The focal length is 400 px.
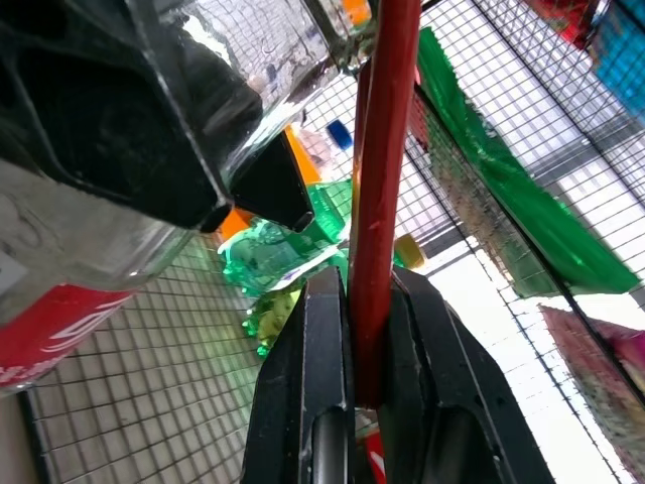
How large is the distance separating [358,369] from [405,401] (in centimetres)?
1.4

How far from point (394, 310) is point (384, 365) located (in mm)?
10

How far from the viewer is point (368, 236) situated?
6.8 centimetres

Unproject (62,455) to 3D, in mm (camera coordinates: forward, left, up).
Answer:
(153, 98, -83)

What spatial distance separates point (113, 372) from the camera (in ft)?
0.646

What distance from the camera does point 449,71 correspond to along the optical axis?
191 mm

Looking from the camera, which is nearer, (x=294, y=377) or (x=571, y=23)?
(x=294, y=377)

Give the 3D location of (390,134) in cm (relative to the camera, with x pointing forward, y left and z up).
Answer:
(6.7, -1.3, 1.8)

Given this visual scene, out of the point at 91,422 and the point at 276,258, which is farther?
the point at 276,258

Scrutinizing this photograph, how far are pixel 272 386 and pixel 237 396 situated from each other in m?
0.233

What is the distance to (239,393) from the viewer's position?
0.279 meters

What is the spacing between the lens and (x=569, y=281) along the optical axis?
0.575 ft

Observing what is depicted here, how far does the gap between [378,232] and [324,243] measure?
0.269 m

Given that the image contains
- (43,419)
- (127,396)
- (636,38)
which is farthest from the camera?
(636,38)

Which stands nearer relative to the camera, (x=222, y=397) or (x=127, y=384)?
(x=127, y=384)

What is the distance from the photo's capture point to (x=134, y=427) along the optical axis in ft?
0.622

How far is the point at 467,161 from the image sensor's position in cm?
19.6

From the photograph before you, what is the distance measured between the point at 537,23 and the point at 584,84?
0.222 ft

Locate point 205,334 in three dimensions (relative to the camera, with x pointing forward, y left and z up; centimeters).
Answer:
(28.2, 7.8, -6.6)

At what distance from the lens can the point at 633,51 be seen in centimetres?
26.5

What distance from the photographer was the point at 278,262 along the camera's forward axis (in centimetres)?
34.2

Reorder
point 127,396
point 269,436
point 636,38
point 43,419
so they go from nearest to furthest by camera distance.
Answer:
point 269,436, point 43,419, point 127,396, point 636,38

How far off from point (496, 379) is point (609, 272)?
0.446ft
